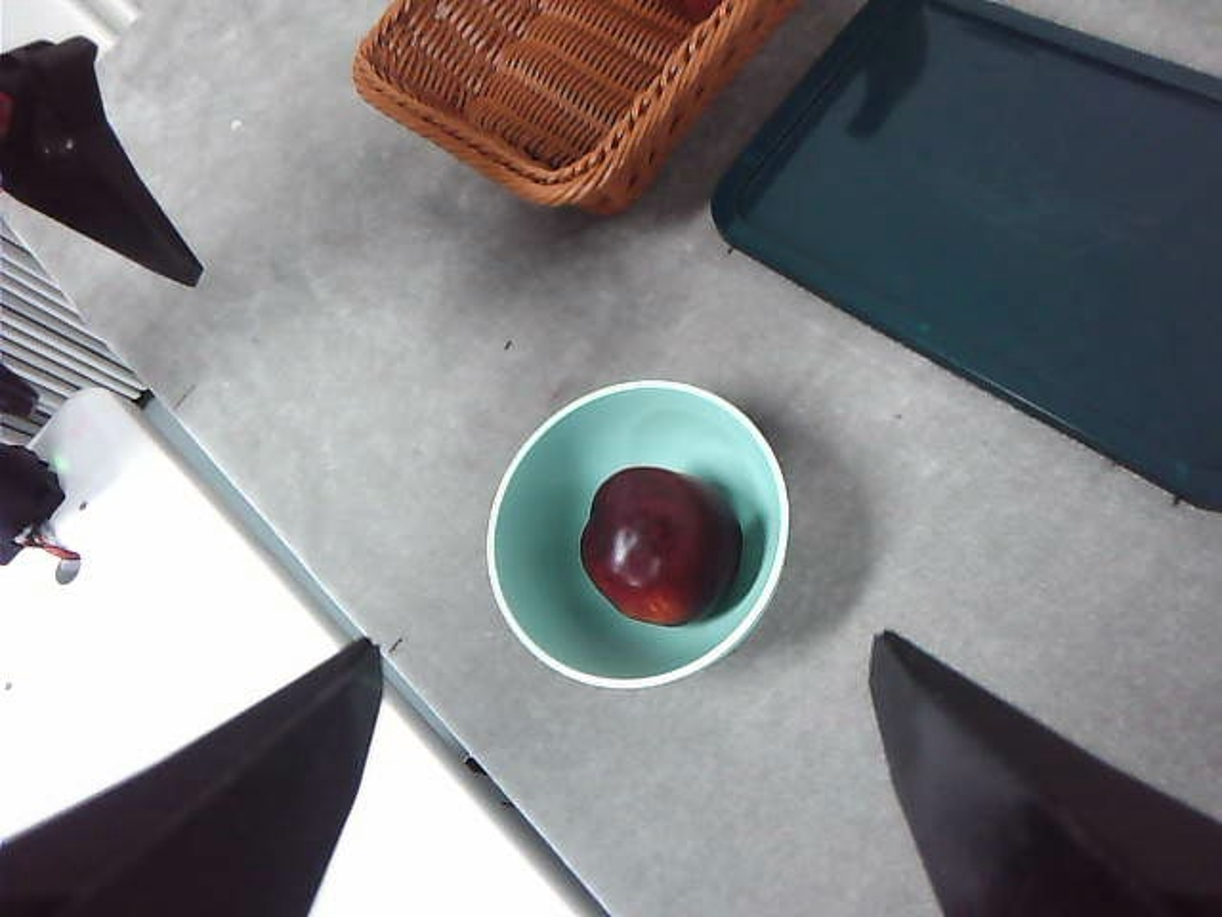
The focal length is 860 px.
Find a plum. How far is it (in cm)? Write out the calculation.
Position in the image: (659, 545)
Edge pixels: (590, 513), (730, 583)
Span in pixels = sqrt((730 - 590)^2 + (583 - 513)^2) = 157 px
Actual span ≈ 6.1 cm
Distance = focal length * actual span / span in pixels = 860 * 6.1 / 157 = 33.4 cm
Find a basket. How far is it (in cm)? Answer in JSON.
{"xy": [556, 86], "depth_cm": 47.8}
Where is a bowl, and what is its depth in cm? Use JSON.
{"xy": [545, 497], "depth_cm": 35.8}
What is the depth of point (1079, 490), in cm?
32.6
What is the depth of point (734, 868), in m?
0.323
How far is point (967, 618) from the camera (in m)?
0.324
